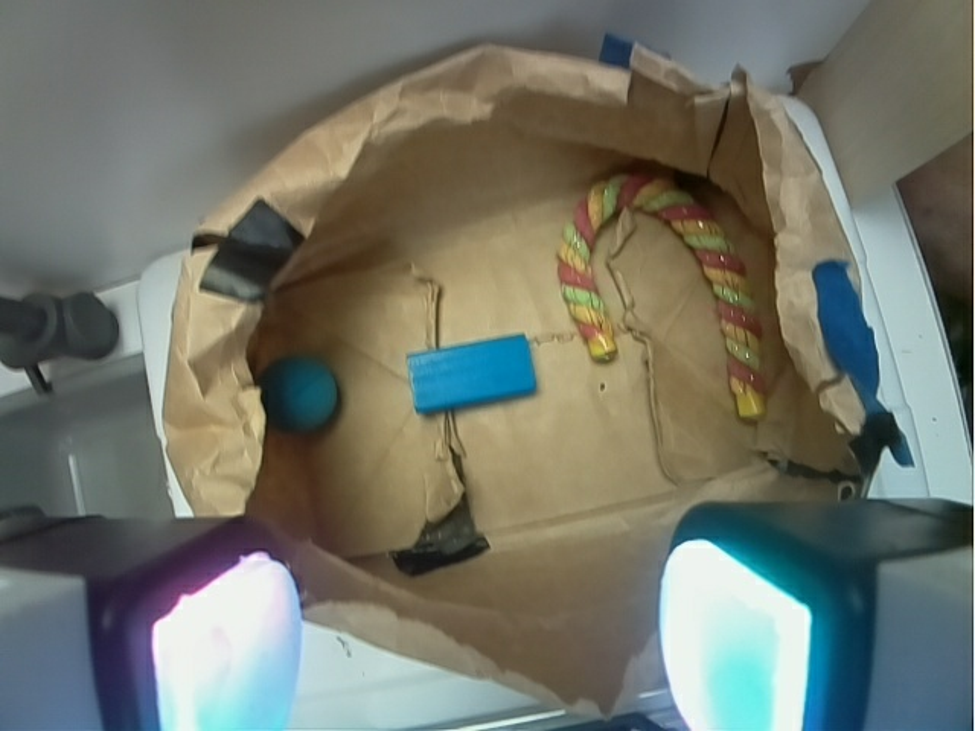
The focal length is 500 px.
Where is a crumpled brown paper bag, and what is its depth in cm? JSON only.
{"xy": [503, 107], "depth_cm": 20.9}
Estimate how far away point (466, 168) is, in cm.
26.1
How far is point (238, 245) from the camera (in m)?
0.18
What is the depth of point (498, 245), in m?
0.28
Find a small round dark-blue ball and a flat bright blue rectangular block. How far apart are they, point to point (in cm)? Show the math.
Small round dark-blue ball: pixel (300, 393), depth ≈ 25.4 cm
Flat bright blue rectangular block: pixel (471, 375), depth ≈ 25.5 cm
Offset across the image ≈ 8.7 cm
Depth offset = 25.5 − 25.4 = 0.1 cm
Distance = √(offset across the image² + depth offset²) = √(8.7² + 0.1²) = 8.7 cm
